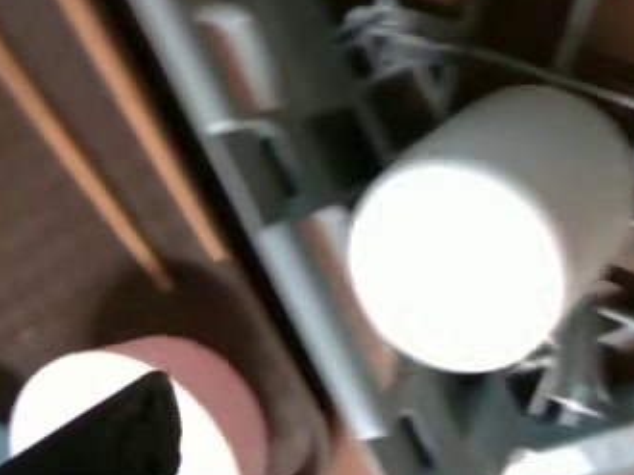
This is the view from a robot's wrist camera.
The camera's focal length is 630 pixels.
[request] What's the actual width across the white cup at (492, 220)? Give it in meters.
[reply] 0.053 meters.
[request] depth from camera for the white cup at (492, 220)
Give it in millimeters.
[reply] 143 millimeters.
